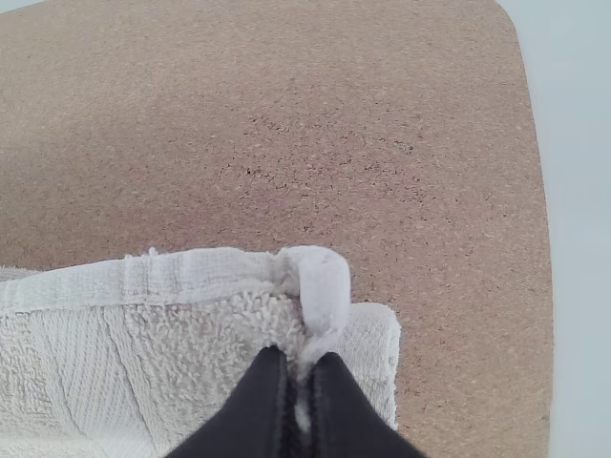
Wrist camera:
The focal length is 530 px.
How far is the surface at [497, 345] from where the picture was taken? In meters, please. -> 0.193 meters.
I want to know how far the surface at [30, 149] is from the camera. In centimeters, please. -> 23.5 centimeters.
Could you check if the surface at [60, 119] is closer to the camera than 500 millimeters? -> Yep.
